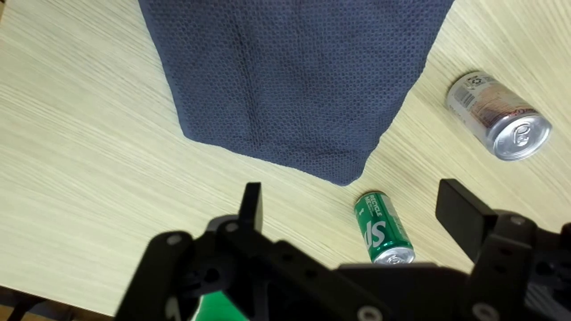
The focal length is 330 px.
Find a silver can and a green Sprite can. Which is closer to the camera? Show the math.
Silver can: at (499, 116), depth ≈ 31.5 cm
Green Sprite can: at (384, 227), depth ≈ 43.1 cm
Compare the depths: 31.5 < 43.1
Answer: silver can
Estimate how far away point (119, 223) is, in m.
0.496
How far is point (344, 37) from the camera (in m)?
0.306
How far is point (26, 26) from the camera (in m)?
0.326
